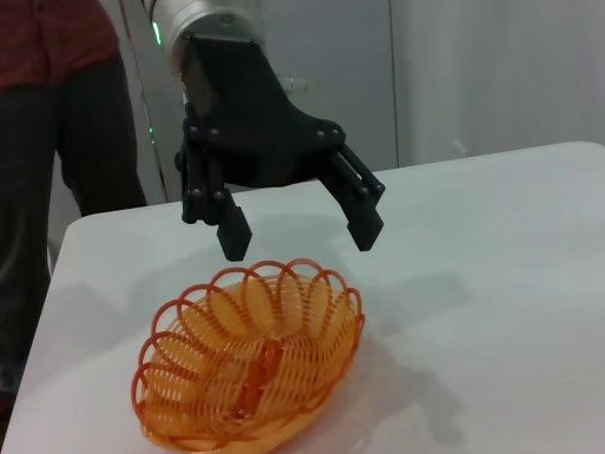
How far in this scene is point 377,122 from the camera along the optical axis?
6.008 feet

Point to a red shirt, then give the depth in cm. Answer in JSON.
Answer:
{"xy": [20, 44], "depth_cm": 97.3}

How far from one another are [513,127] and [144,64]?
35.73 inches

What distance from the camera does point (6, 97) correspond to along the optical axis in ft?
3.240

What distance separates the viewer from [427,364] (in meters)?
0.505

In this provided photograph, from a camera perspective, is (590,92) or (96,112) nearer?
(590,92)

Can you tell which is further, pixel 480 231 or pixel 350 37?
pixel 350 37

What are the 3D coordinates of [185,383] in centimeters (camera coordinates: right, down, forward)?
(-8.0, 10.8, 49.3)

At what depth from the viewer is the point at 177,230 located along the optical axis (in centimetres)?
72.3

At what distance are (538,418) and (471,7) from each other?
0.955m

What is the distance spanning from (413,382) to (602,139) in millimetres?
559

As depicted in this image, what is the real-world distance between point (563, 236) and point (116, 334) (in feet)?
1.331

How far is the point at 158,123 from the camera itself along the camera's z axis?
69.37 inches

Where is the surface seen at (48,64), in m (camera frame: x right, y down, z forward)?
(-0.350, -0.225, 1.016)

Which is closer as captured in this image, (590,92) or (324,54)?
(590,92)

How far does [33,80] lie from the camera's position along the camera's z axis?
100.1cm

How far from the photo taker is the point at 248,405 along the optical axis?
18.54 inches

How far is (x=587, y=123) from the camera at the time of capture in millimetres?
929
